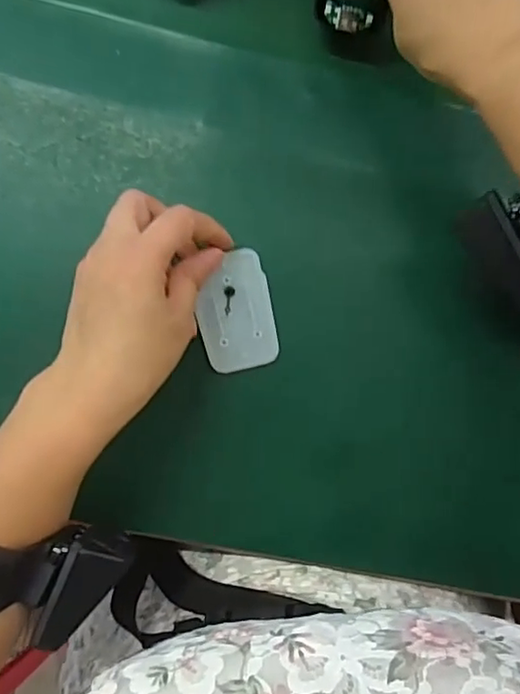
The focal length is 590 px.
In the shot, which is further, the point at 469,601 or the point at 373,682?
the point at 469,601

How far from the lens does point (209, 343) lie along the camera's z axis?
1.160 ft

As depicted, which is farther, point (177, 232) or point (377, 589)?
point (377, 589)

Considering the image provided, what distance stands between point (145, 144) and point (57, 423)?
174 mm

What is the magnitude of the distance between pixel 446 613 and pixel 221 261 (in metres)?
0.222

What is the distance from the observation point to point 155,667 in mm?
225

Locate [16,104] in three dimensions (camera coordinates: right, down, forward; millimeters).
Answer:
(-139, -139, 354)

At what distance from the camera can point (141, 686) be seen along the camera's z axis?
0.218 metres

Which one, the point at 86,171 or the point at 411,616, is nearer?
the point at 411,616

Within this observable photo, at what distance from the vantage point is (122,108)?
0.357 m

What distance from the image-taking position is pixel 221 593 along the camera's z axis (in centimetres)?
35.2

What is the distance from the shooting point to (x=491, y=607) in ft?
1.240

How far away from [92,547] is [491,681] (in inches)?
7.71

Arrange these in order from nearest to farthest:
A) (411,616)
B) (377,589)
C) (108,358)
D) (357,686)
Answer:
1. (357,686)
2. (411,616)
3. (108,358)
4. (377,589)

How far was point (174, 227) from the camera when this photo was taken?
0.305 m

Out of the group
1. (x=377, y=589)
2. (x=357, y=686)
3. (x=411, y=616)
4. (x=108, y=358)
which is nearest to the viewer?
(x=357, y=686)

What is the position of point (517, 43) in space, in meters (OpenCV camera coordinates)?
(0.112, -0.131, 0.252)

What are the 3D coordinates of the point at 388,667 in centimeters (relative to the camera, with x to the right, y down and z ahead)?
(5.1, 12.6, 22.2)

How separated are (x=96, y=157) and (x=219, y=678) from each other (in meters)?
0.285

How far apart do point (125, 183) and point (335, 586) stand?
274mm

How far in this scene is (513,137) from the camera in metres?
0.262

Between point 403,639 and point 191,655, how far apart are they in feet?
0.280

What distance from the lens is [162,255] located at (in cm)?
29.8
